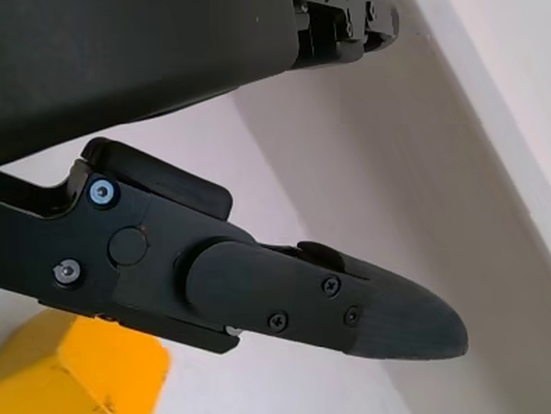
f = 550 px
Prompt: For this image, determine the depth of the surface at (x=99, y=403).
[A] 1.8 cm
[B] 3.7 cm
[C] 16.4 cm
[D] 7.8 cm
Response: C

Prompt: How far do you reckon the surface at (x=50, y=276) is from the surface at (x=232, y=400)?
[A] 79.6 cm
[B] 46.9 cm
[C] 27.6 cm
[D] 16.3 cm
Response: C

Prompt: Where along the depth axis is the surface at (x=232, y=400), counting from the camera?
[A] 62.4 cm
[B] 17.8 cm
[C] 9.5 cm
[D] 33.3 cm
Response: D

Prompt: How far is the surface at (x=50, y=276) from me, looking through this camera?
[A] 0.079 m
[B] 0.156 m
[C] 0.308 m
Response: A

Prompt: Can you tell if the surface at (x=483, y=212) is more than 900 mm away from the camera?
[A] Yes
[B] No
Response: B

